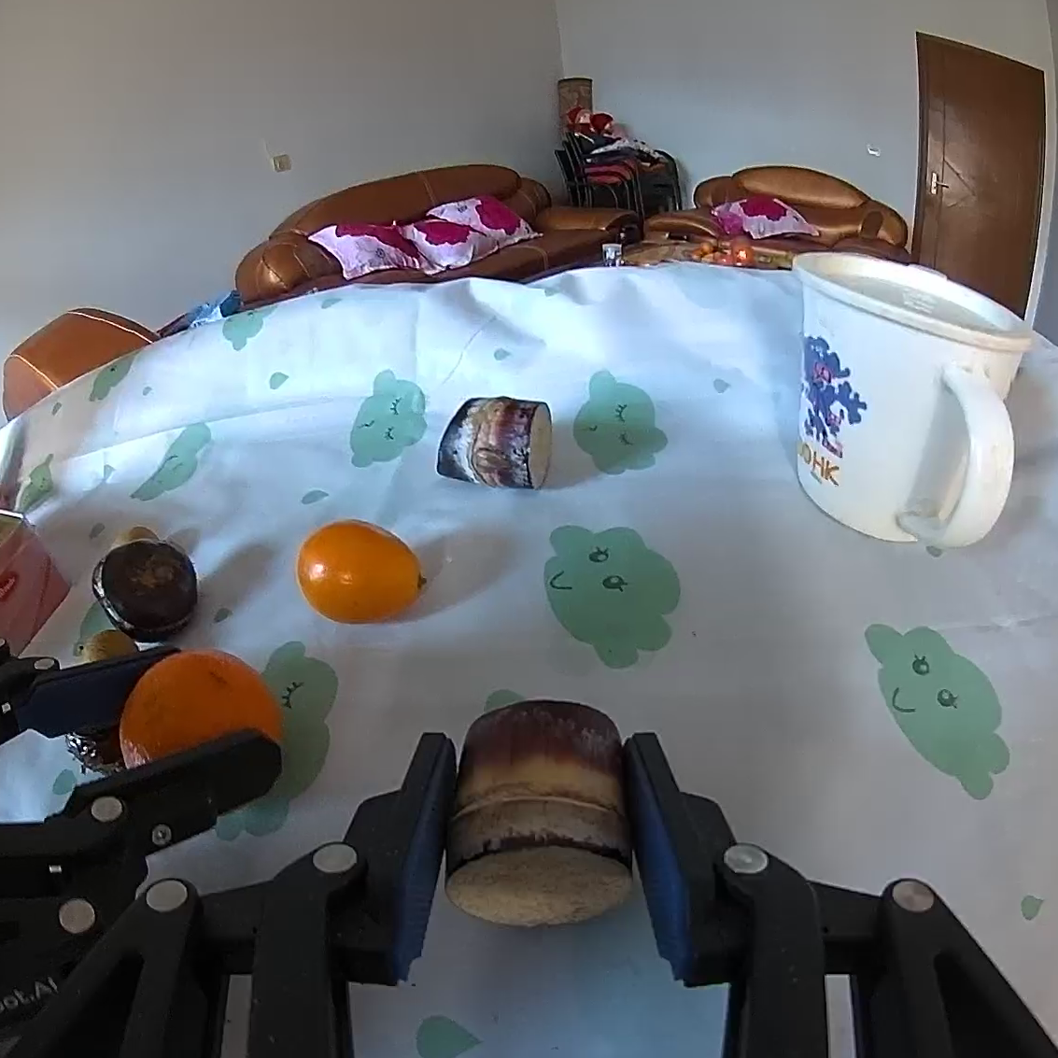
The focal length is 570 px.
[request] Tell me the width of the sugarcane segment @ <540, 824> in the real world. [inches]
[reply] 1.2 inches.
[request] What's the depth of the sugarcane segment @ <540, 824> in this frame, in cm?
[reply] 9.2 centimeters.
